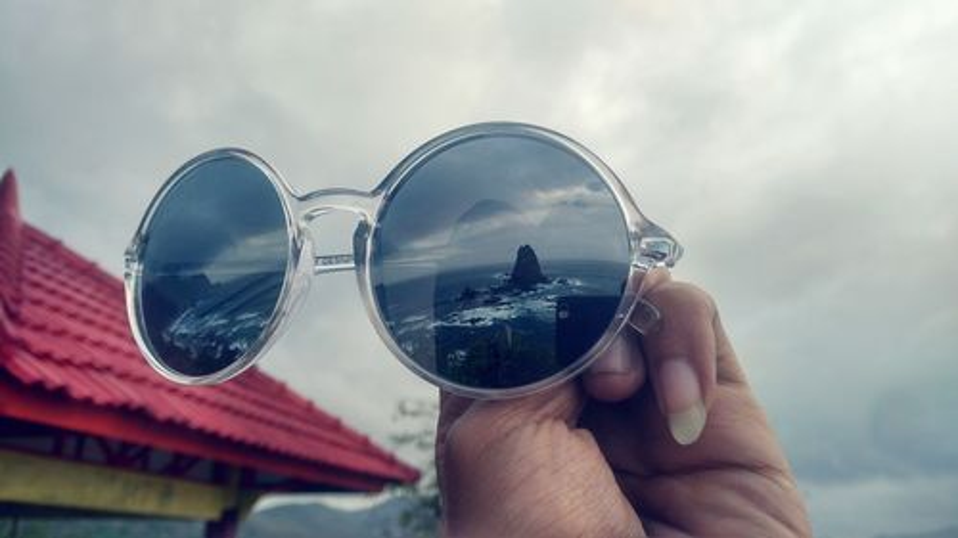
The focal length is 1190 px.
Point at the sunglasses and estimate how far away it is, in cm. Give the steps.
Position in the image: (420, 261)
Endpoints: (125, 272), (681, 249)
Size in pixels = sqrt((681 - 125)^2 + (272 - 249)^2) = 556 px
Real size ≈ 11.8 cm
Distance = focal length * real size / size in pixels = 1190 * 11.8 / 556 = 25.3 cm
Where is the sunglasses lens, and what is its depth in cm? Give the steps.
Position in the image: (501, 261)
Endpoints: (397, 343), (602, 180)
Size in pixels = sqrt((602 - 397)^2 + (343 - 180)^2) = 262 px
Real size ≈ 5.4 cm
Distance = focal length * real size / size in pixels = 1190 * 5.4 / 262 = 24.5 cm
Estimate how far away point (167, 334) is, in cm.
28.6
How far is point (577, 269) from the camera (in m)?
0.24
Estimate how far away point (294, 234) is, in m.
0.28
